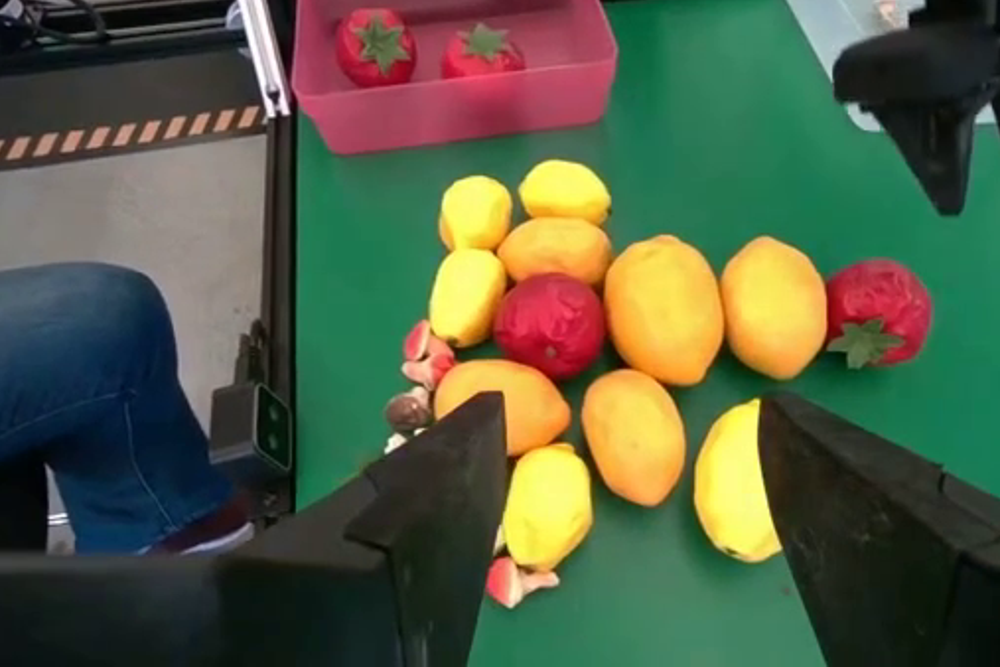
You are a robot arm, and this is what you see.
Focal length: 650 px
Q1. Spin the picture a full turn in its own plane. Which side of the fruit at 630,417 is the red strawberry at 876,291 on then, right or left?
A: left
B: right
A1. B

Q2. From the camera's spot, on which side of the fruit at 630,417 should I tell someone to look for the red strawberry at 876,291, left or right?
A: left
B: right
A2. B

